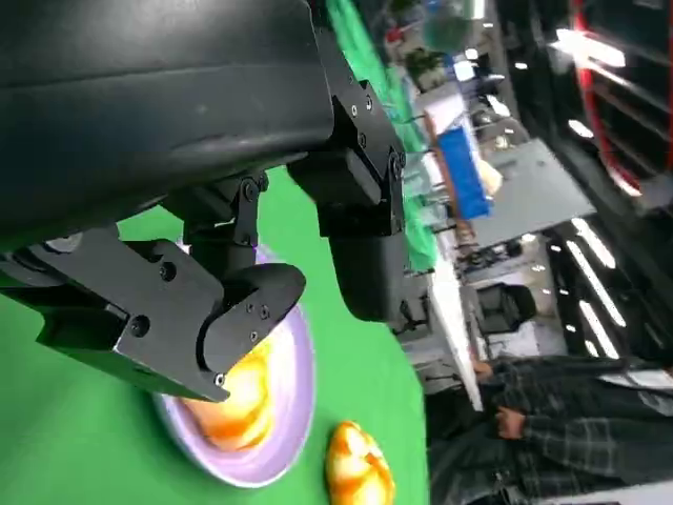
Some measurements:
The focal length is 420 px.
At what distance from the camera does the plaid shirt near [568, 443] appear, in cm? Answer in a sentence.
The camera sees the plaid shirt near [568, 443] at a depth of 122.0 centimetres.

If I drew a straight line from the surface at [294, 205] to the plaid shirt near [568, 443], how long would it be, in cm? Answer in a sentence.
A string stretched from the surface at [294, 205] to the plaid shirt near [568, 443] would measure 116.8 centimetres.

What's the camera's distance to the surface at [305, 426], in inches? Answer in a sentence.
The range from the camera to the surface at [305, 426] is 14.4 inches.

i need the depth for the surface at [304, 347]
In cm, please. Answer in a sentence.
Seen from the camera, the surface at [304, 347] lies at a depth of 41.3 centimetres.

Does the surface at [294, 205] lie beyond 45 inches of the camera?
Nope

